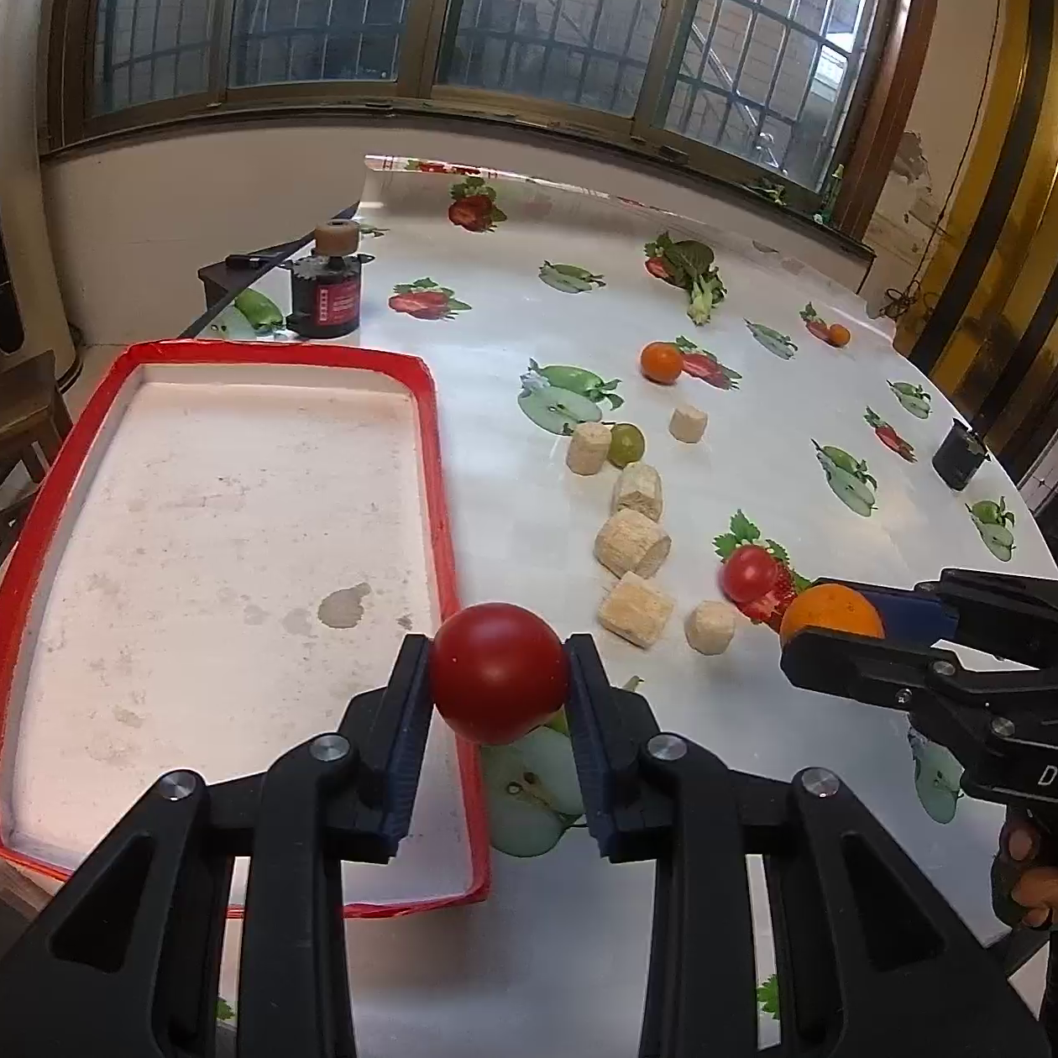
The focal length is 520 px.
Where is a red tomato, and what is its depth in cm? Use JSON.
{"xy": [496, 662], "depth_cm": 10.5}
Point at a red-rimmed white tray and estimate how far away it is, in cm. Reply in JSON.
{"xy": [235, 540], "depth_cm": 23.1}
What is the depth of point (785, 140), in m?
1.10
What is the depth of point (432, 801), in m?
0.18
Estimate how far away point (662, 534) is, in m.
0.25
